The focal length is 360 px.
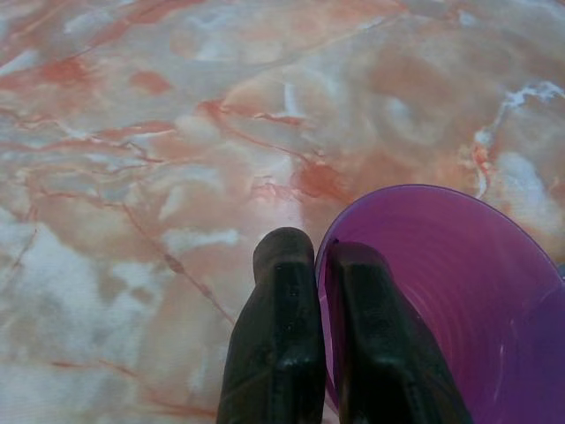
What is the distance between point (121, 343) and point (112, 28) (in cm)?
22.3

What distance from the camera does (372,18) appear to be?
30.3cm

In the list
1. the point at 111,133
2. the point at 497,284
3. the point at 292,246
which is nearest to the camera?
the point at 292,246

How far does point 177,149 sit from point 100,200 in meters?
0.05

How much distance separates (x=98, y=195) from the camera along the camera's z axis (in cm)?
19.0

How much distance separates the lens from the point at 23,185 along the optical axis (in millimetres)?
188

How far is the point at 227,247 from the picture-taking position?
18.4cm

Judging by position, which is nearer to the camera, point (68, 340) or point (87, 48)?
point (68, 340)

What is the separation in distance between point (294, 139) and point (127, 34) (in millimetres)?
149

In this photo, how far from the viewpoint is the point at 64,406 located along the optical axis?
0.14m

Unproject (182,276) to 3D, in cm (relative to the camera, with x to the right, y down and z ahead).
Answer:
(-4.9, 3.1, 17.4)

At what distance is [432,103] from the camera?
0.26 m

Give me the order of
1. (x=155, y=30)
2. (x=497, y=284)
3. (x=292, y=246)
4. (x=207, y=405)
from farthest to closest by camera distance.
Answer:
(x=155, y=30)
(x=207, y=405)
(x=497, y=284)
(x=292, y=246)

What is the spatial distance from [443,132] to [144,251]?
0.21 metres

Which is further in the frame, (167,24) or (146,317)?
(167,24)

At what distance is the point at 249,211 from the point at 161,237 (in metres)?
0.05

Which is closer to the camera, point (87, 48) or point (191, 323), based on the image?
point (191, 323)

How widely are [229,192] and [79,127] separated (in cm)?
9.9

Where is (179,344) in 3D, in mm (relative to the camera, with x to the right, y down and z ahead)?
(-45, 59, 159)

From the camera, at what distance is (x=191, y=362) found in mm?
156

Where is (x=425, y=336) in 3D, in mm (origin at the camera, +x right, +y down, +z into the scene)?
(26, 23, 64)

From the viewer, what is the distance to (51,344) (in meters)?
0.15

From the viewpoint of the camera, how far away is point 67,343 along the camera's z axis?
15.3 cm
